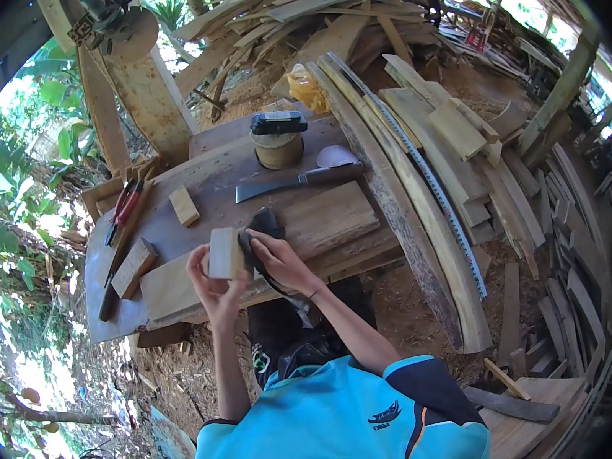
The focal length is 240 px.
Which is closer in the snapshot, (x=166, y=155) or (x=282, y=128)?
(x=282, y=128)

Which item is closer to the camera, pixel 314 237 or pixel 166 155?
pixel 314 237

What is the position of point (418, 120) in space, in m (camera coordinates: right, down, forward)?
(0.253, -0.245, 0.446)

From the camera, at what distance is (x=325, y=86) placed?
57.0 centimetres

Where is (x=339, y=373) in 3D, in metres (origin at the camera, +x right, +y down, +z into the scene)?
(0.056, 0.235, 0.332)

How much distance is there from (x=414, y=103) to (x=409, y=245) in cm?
33.6

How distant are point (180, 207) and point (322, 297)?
0.347 meters

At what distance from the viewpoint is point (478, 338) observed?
0.297 metres

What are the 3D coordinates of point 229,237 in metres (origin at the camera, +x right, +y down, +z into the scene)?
(-0.102, 0.011, 0.305)

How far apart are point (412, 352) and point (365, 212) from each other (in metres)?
0.965

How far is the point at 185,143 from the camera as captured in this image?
719 mm

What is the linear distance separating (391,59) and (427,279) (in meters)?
0.682

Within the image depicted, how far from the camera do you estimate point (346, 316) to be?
33.3 centimetres

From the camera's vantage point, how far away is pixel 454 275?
35.2 cm

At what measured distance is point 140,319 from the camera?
387mm

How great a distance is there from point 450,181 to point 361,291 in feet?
1.148

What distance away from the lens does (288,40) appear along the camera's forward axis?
1.679m

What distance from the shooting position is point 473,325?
0.311 metres

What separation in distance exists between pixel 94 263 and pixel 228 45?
189.8 cm

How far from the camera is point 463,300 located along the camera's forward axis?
334 millimetres
